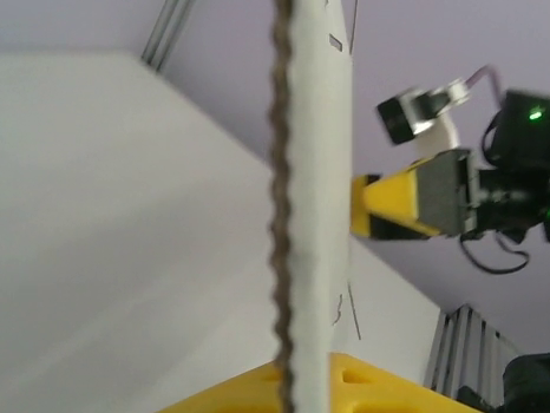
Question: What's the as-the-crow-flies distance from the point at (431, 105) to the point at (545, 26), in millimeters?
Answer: approx. 414 mm

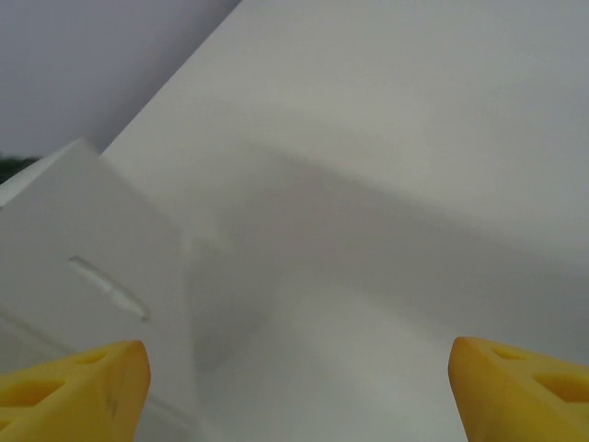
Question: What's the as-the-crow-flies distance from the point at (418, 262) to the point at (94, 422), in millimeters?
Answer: approx. 256 mm

